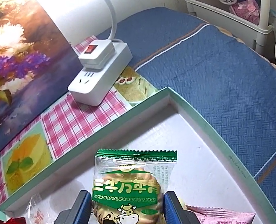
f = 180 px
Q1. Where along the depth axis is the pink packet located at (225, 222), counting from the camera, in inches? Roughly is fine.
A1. Around 4 inches.

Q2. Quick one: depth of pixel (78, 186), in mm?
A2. Around 194 millimeters.

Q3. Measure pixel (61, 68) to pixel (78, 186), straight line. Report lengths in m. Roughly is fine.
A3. Around 0.19 meters.

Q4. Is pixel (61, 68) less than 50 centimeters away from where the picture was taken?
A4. Yes.

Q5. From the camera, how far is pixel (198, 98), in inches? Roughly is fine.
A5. Around 9 inches.

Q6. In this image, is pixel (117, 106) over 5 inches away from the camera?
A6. Yes.

